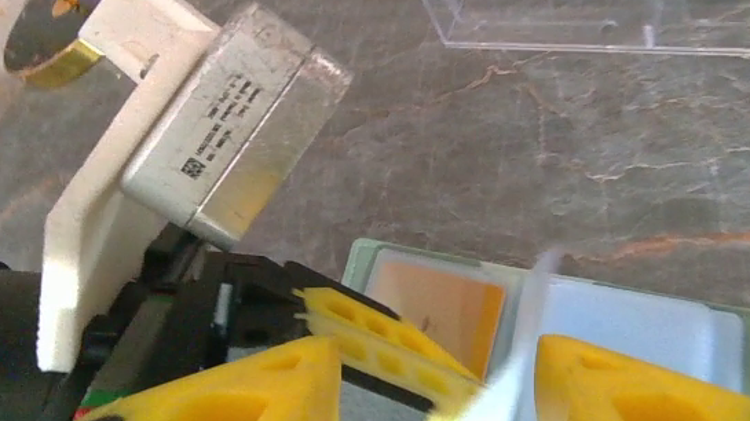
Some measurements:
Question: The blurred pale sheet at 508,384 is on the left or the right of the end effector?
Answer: Looks like right.

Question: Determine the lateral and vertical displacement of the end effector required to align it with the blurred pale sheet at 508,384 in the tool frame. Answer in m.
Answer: Move the gripper 0.023 m right and 0.072 m down.

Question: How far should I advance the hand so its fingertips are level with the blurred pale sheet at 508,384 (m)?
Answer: Close to 0.058 m.

